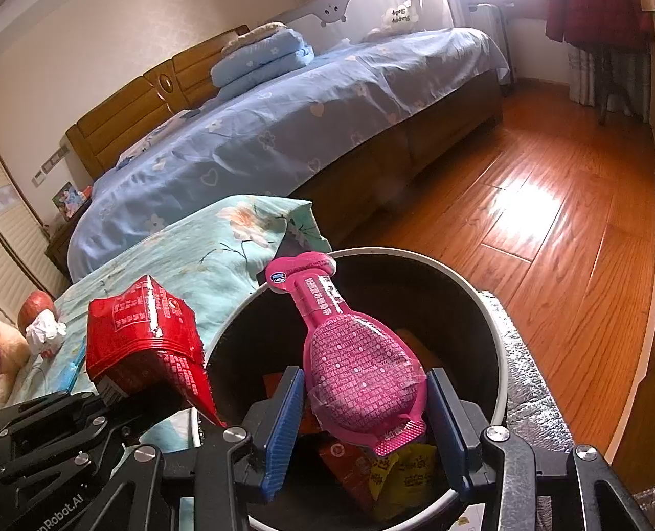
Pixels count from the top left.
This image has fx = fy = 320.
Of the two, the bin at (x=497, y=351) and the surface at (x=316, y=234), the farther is the surface at (x=316, y=234).
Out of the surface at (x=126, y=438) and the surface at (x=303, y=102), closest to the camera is the surface at (x=126, y=438).
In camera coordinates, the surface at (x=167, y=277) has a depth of 29.4 cm.
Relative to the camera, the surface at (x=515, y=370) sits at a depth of 35.1 cm.
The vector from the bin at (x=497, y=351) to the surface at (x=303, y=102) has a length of 71.9 cm.
